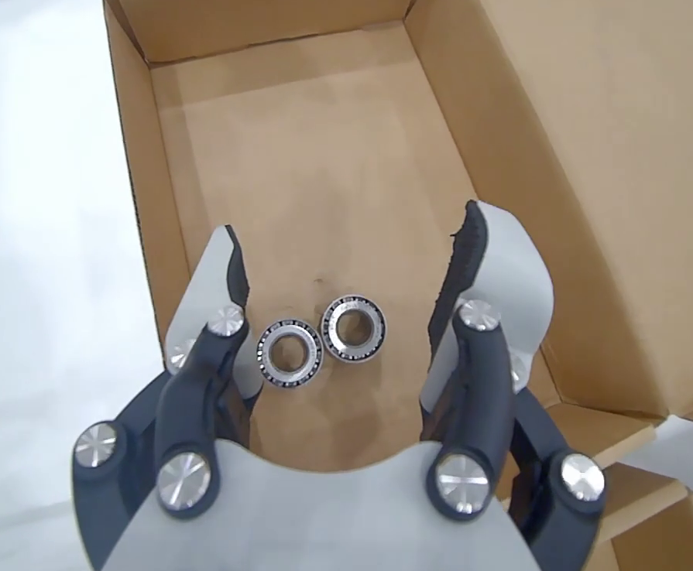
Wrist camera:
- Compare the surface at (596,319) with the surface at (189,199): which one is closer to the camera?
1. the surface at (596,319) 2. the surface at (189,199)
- 1
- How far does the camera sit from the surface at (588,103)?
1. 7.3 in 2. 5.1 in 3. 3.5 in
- 1
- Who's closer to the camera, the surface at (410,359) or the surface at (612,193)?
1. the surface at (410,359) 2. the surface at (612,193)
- 2
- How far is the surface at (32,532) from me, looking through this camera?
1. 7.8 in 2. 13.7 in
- 1
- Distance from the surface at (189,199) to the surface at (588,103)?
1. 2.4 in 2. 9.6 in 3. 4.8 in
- 2
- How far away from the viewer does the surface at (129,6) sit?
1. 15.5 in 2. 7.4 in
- 2
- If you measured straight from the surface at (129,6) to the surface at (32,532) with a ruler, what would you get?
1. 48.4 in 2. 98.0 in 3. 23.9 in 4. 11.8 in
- 4
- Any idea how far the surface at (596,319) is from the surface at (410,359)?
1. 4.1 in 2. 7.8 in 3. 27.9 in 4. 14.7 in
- 1
